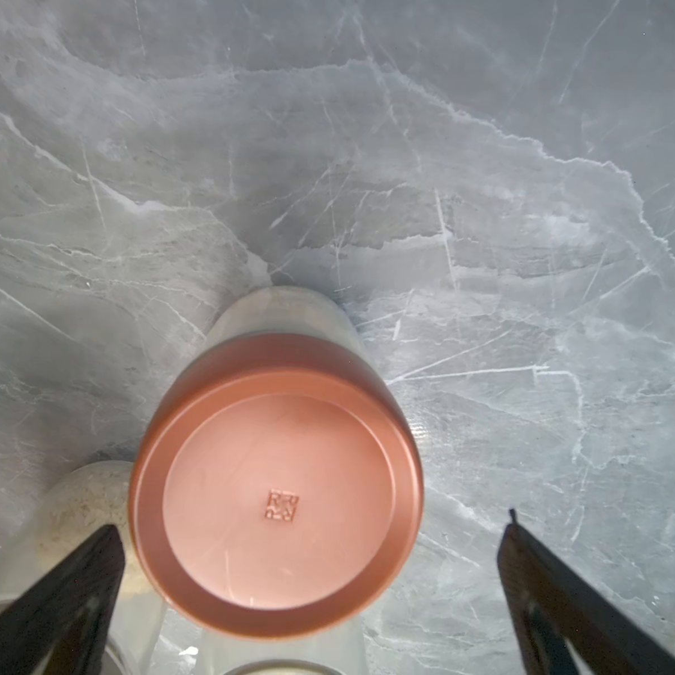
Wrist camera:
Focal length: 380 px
Required end-effector translation to the red-lidded jar at (278, 496)? (Unit: centimetres)
1.0 to the left / 0.1 up / 1.3 forward
